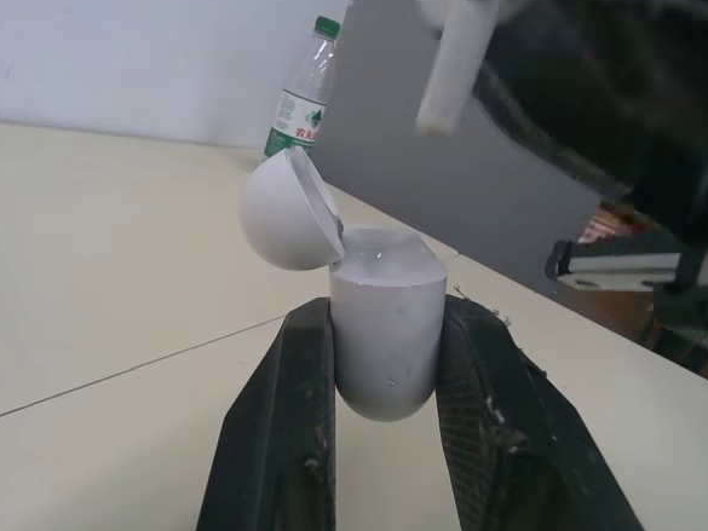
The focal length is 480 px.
Question: Find the distance between the lid at (286, 212) and the camera.
Answer: approximately 76 mm

Question: The lid at (286, 212) and the case at (384, 334): distance?
Answer: approximately 25 mm

Question: The case at (384, 334) or the point at (167, 361): which one is nearer the camera?
Answer: the case at (384, 334)

Question: I'd like to know the distance between the point at (683, 198) and the point at (70, 369).
Answer: approximately 238 mm

